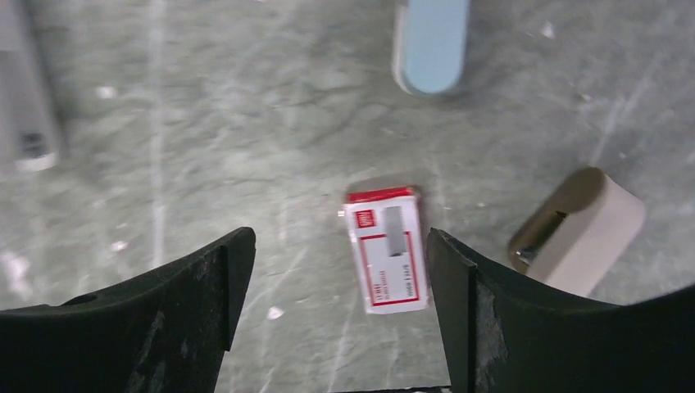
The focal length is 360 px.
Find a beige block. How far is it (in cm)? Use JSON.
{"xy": [579, 232], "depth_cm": 16.0}
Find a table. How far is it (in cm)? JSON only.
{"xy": [270, 164], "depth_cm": 19.5}
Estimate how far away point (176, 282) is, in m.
0.094
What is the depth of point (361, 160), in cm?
19.0
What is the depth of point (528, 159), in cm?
18.2
